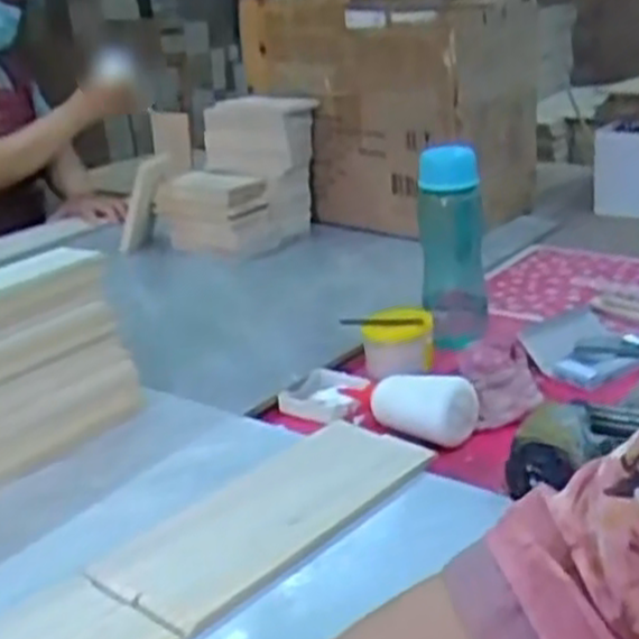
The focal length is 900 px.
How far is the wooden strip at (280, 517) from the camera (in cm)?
72.1
